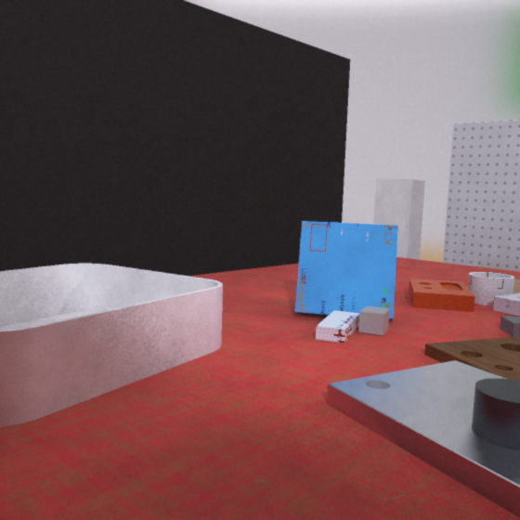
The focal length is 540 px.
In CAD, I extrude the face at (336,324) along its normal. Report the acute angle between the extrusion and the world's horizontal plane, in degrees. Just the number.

88

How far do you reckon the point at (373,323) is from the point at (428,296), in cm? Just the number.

15

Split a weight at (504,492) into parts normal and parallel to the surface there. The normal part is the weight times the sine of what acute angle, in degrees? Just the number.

0

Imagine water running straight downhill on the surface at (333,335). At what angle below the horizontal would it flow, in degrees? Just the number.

90

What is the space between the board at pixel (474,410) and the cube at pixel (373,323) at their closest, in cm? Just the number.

10

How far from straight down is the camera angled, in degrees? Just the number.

83

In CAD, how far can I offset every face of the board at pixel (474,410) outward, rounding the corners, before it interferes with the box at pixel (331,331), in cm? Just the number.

10

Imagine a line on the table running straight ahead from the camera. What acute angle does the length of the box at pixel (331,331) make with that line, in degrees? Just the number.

20

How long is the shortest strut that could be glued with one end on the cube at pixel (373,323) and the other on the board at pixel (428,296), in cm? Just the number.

12

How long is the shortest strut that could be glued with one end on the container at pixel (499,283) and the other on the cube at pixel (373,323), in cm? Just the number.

20

